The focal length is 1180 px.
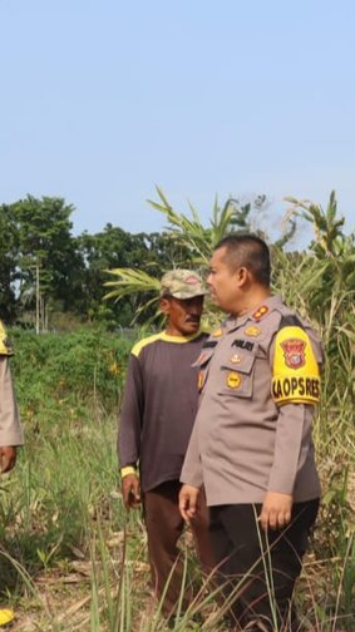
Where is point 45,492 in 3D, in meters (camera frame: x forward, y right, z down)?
(6.64, -0.74, 1.00)

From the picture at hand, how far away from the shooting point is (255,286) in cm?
389

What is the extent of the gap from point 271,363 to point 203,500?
1.05 m

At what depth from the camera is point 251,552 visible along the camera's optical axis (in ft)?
12.2

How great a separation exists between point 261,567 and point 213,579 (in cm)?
38

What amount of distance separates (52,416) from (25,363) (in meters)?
7.47

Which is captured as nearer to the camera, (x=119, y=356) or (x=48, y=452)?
(x=48, y=452)

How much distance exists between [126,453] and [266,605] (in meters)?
1.51

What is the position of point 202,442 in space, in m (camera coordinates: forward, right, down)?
(3.92, 0.08, 0.42)

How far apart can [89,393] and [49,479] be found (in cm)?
678

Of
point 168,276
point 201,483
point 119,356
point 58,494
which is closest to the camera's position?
point 201,483

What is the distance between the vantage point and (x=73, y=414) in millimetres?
9466

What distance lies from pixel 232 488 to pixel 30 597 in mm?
2186

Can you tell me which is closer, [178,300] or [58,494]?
[178,300]

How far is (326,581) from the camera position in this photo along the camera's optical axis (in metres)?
5.15

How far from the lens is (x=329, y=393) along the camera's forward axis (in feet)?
19.5

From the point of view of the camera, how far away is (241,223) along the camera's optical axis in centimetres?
653

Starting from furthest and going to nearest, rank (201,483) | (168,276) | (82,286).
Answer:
(82,286), (168,276), (201,483)

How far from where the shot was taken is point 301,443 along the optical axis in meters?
3.62

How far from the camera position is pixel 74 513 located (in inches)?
255

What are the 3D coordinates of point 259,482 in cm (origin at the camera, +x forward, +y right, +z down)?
(374, 26, 53)

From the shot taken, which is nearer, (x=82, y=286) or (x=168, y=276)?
(x=168, y=276)

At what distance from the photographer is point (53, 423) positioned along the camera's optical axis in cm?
931
